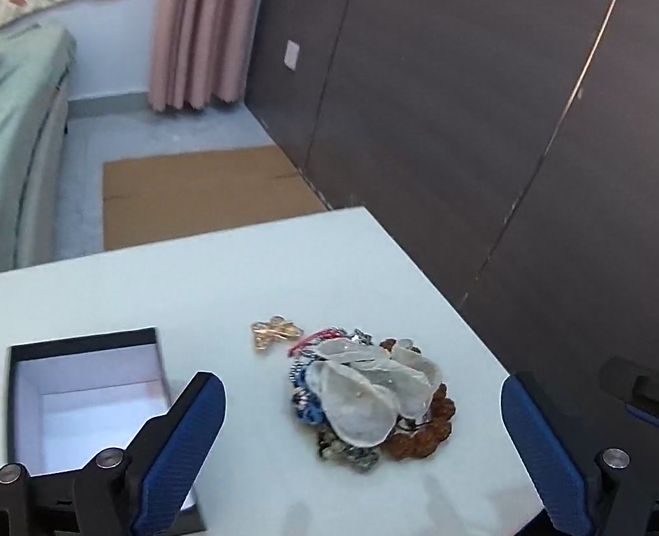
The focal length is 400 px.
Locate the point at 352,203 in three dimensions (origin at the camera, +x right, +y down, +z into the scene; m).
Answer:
(0.063, -0.184, 1.111)

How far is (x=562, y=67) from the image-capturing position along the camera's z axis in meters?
0.50

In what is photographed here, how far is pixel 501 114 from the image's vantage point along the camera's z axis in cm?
63.5

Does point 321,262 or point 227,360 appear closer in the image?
point 227,360

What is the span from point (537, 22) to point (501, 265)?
0.46 meters

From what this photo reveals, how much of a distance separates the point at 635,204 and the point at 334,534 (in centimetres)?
57.7

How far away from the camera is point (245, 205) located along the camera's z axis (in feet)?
3.80

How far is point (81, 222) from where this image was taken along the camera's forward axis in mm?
966

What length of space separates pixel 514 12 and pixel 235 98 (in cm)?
132.1

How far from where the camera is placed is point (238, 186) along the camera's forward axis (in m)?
1.23

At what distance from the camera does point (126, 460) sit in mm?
70

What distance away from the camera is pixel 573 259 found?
56.8 cm

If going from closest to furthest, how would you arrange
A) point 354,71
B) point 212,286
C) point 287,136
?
point 212,286
point 354,71
point 287,136

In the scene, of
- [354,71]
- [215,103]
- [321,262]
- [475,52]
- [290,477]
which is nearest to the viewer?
[290,477]

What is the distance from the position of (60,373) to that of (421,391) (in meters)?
0.24

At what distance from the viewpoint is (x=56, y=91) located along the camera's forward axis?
905 millimetres

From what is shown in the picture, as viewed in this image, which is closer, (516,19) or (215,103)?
(516,19)

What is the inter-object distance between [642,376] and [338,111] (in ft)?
3.57

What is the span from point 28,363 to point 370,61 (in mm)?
978

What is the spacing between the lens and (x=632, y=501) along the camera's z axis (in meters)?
0.05

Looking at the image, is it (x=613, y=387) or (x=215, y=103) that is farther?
(x=215, y=103)

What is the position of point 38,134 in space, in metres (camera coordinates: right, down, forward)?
(-0.700, -0.311, 0.717)

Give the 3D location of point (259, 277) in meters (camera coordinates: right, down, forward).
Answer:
(-0.063, 0.009, 0.351)
